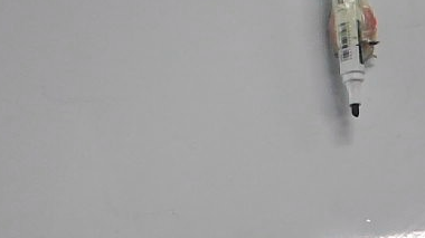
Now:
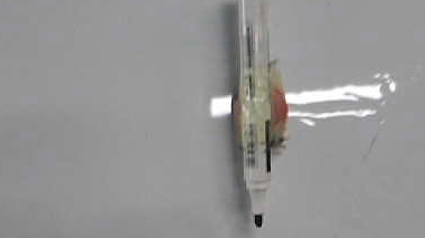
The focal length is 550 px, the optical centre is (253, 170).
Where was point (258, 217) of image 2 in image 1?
[355, 106]
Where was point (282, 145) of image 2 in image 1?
[373, 53]
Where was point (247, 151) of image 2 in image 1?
[342, 47]
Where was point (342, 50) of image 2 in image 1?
out of view
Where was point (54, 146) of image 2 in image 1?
[176, 64]
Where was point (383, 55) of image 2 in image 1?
out of view
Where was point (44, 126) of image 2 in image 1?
[169, 48]
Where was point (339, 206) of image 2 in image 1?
out of view
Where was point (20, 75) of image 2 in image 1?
[153, 10]
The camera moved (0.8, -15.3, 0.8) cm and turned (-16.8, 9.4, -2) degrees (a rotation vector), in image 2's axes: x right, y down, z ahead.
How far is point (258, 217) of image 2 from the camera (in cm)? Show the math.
Match in image 1: (355, 106)
Lens distortion: small
Without the rotation = (355, 106) rotated by (16.8, -9.4, 2) degrees = (273, -64)
Shift in y = -64 − 217 = -281 px
Pixels from centre = -64 − 170 = -234 px
Depth = (focal length × move down − pixels from centre × move ahead) ÷ shift = (550 × (-15.3) − (-234) × 0.8) ÷ (-281) = (-8415 − (-187.2)) ÷ (-281) = -8227.8 ÷ (-281) = 29.3 cm
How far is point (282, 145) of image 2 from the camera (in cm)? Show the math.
Match in image 1: (373, 53)
Lens distortion: small
Without the rotation = (373, 53) rotated by (16.8, -9.4, 2) degrees = (296, -124)
Shift in y = -124 − 145 = -269 px
Pixels from centre = -124 − 170 = -294 px
Depth = (focal length × move down − pixels from centre × move ahead) ÷ shift = (550 × (-15.3) − (-294) × 0.8) ÷ (-269) = (-8415 − (-235.2)) ÷ (-269) = -8179.8 ÷ (-269) = 30.4 cm
